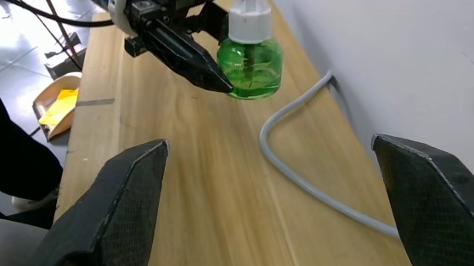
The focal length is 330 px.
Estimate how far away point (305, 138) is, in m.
0.346
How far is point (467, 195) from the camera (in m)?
0.067
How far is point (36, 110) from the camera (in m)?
1.340
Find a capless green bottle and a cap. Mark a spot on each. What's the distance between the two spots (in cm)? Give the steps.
Capless green bottle: pixel (250, 54), depth ≈ 21.1 cm
Cap: pixel (250, 22), depth ≈ 20.1 cm
Offset in the image plane ≈ 1.8 cm
Depth offset = 21.1 − 20.1 = 1.0 cm
Distance = √(offset in the image plane² + depth offset²) = √(1.8² + 1.0²) = 2.1 cm
